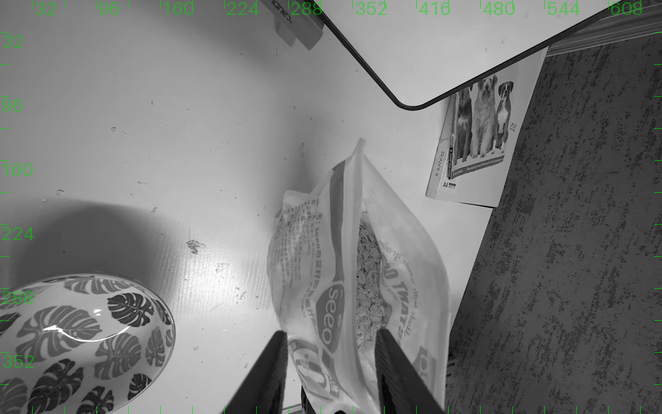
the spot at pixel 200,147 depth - 9.2 inches
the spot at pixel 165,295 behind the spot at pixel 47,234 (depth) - 2.1 inches
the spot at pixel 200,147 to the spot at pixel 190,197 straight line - 1.9 inches
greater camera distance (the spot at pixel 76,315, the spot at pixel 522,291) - The spot at pixel 522,291
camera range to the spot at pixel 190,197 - 9.4 inches
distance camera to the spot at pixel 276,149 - 10.6 inches
